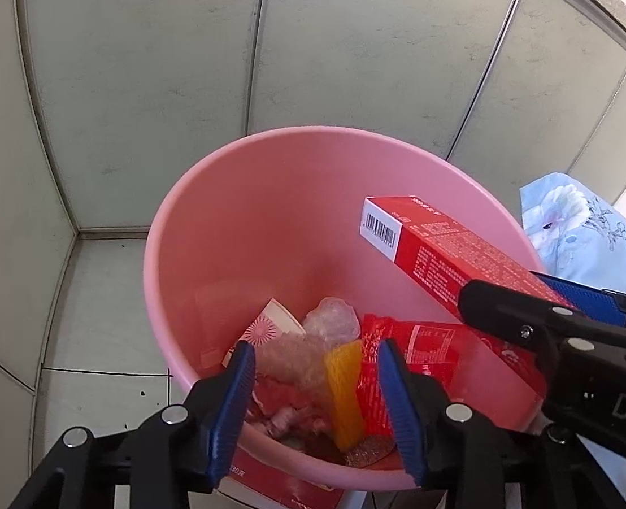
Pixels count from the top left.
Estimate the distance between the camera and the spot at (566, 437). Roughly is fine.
6 cm
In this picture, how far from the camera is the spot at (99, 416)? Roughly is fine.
48 cm
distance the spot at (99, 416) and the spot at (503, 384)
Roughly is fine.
61 cm
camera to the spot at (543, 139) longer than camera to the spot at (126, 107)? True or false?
true
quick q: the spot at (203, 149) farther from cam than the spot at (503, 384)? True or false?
true
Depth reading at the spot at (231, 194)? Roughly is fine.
21 cm
